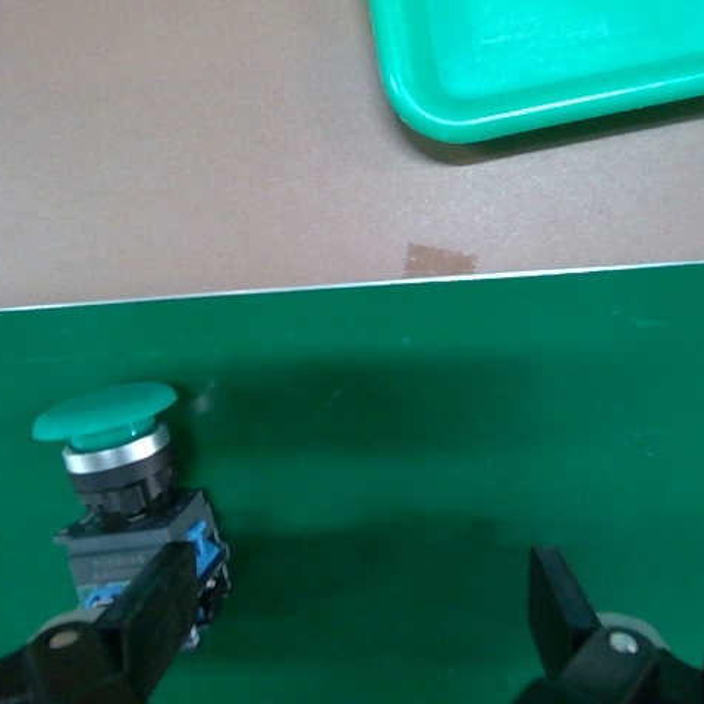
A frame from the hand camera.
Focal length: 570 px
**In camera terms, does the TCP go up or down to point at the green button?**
up

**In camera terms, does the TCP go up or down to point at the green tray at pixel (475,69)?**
up

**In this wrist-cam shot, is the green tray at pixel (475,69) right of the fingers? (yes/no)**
Yes

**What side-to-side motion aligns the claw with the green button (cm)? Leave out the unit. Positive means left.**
+7.6

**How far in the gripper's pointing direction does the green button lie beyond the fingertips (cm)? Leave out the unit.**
0.6

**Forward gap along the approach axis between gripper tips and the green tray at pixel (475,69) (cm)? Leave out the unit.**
8.5

